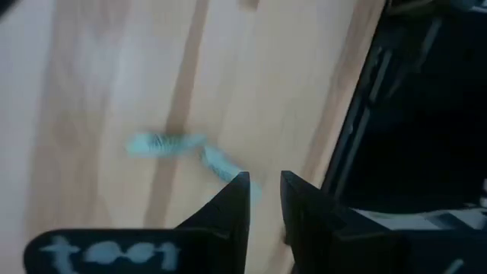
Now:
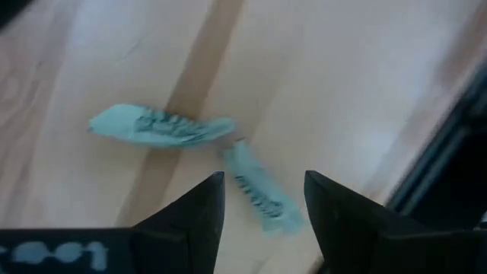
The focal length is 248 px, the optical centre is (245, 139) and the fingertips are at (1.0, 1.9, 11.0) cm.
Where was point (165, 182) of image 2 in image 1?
[170, 178]
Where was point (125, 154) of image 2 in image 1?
[145, 162]
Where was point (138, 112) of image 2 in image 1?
[150, 138]
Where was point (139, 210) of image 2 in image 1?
[158, 200]
